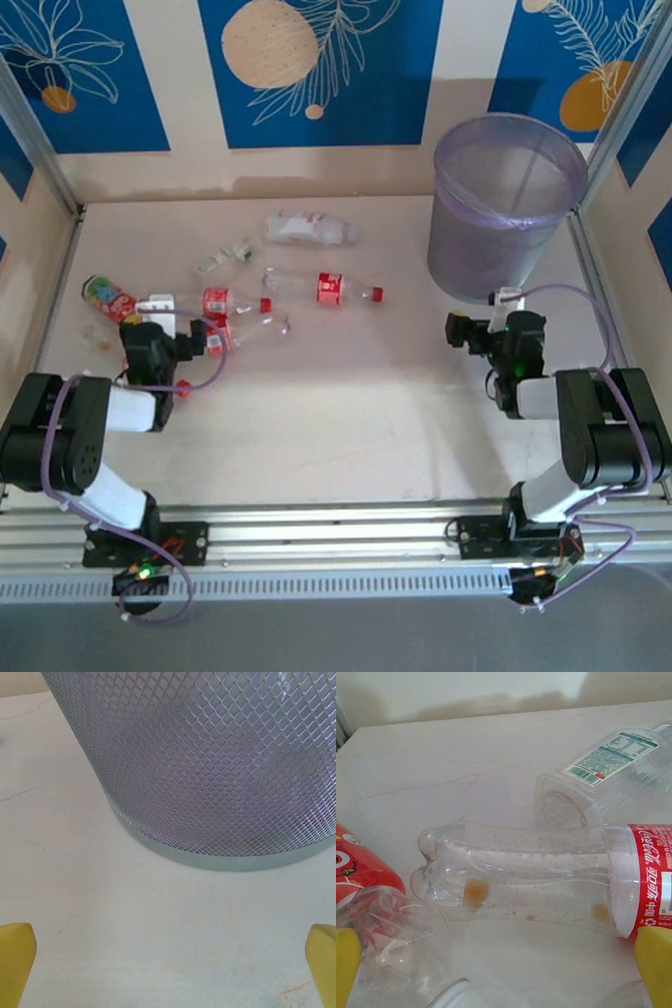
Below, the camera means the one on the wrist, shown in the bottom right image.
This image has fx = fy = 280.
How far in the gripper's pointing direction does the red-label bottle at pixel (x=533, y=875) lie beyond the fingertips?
0.058 metres.
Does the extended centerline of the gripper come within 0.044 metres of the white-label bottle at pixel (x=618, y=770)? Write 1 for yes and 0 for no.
0
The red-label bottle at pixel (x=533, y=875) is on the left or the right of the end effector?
Right.
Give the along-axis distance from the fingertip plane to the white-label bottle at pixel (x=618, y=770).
0.112 metres.
